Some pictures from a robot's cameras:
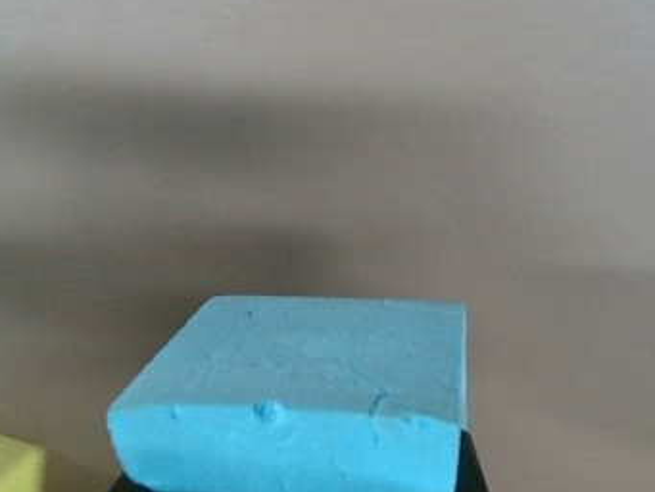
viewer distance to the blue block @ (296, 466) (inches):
4.8
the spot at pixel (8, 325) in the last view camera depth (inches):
14.4
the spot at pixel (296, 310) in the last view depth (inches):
6.4
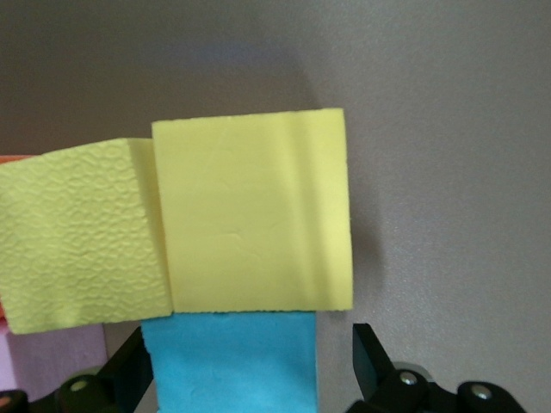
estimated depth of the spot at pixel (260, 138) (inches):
3.9
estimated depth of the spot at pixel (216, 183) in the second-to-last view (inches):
12.6
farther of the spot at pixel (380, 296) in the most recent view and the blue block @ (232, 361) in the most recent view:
spot at pixel (380, 296) in the most recent view
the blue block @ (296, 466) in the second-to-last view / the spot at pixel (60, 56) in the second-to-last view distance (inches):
10.2
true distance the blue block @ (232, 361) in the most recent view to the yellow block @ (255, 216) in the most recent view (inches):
2.0
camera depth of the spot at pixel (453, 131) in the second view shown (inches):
6.0
